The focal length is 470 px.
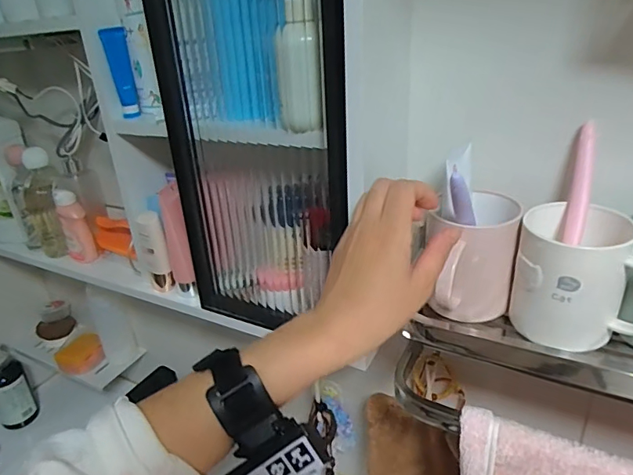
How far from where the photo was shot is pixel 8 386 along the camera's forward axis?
2.777 feet

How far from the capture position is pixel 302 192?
0.54m

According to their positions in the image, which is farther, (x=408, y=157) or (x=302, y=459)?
(x=408, y=157)

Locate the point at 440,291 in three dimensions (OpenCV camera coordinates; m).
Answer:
(0.101, 0.044, 0.397)

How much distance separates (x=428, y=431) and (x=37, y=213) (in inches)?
25.80

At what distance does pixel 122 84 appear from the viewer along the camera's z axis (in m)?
0.53

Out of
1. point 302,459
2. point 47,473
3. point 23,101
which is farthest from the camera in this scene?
point 23,101

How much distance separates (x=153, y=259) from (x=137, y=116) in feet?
0.59

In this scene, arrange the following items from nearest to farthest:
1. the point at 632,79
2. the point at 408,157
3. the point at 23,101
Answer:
1. the point at 632,79
2. the point at 408,157
3. the point at 23,101

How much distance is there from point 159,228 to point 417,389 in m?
0.38

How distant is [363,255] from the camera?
0.33 m

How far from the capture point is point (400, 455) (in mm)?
596

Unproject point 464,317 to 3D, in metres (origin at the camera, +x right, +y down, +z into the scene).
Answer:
(0.135, 0.073, 0.444)

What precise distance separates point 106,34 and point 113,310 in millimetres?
493

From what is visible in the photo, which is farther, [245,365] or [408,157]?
[408,157]

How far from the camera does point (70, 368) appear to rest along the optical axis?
0.83m

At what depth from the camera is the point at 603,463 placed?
1.221 ft

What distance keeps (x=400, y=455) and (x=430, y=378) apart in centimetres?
11.2

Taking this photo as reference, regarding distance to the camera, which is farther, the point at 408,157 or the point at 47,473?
the point at 408,157

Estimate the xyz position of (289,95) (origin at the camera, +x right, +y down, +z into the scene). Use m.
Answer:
(-0.024, -0.123, 0.404)

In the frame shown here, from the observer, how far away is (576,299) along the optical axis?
38.3 cm

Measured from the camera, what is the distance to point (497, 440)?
1.314 ft

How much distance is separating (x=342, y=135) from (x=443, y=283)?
0.15 metres
